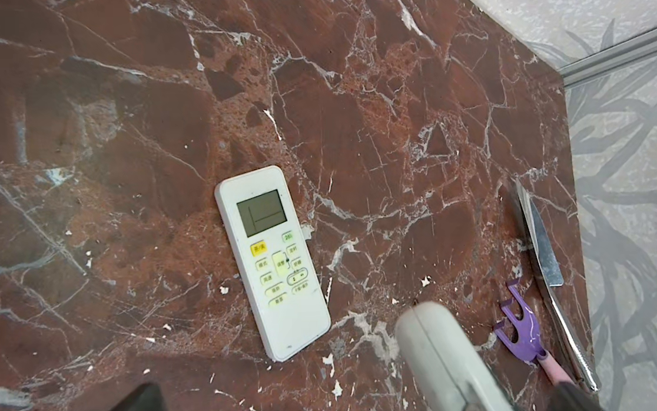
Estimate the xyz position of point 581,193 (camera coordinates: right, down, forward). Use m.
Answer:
(0.481, -0.022, 0.719)

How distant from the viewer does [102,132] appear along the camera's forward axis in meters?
0.265

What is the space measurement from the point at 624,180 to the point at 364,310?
1.945 ft

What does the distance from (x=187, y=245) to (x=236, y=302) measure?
0.174 feet

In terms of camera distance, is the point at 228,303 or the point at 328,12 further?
the point at 328,12

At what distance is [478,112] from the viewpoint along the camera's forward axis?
534mm

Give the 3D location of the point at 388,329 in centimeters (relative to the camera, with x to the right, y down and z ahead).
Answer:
(5.9, 10.9, 38.1)

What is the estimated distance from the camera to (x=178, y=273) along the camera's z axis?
0.921 ft

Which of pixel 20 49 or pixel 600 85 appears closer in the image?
pixel 20 49

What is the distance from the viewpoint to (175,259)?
0.921 ft

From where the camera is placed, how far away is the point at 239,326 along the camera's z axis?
299mm

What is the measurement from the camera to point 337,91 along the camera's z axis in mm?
387

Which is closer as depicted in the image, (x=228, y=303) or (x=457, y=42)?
(x=228, y=303)

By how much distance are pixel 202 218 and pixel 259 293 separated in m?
0.065

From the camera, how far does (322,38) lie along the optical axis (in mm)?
385

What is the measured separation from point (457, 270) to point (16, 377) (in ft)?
1.274

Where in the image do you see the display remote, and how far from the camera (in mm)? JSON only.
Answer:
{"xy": [272, 263], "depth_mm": 303}

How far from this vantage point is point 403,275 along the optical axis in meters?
0.403
